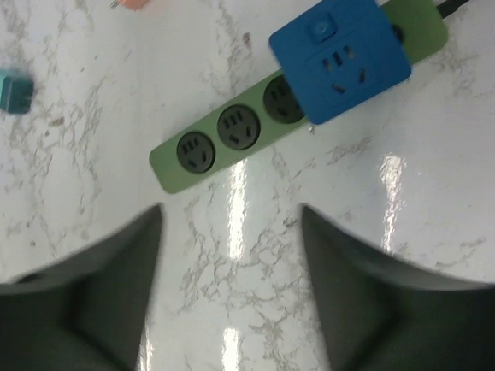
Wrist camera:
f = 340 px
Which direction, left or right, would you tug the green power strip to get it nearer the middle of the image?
left
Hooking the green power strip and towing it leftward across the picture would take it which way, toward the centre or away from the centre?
toward the centre
